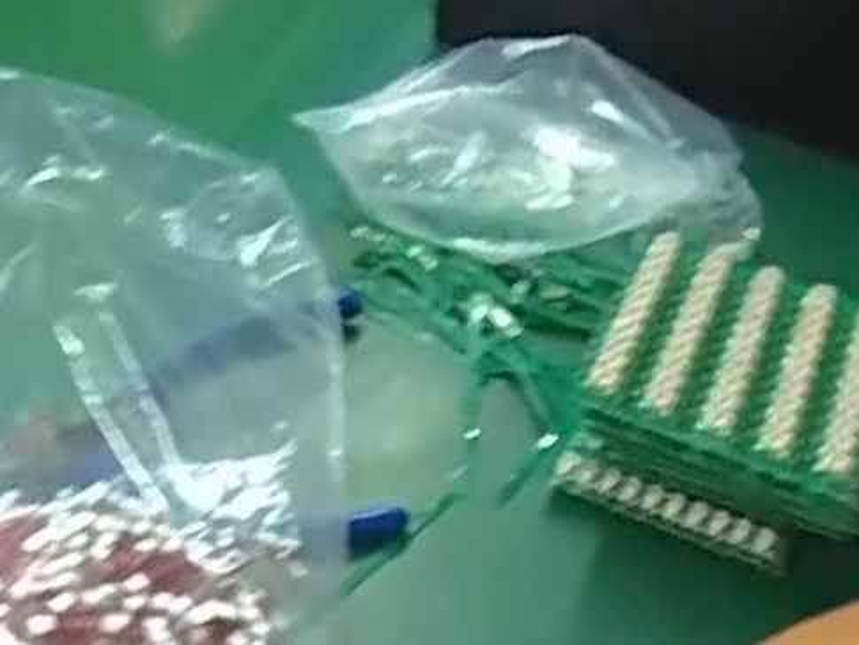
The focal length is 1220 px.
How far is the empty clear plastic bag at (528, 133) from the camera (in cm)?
48.3
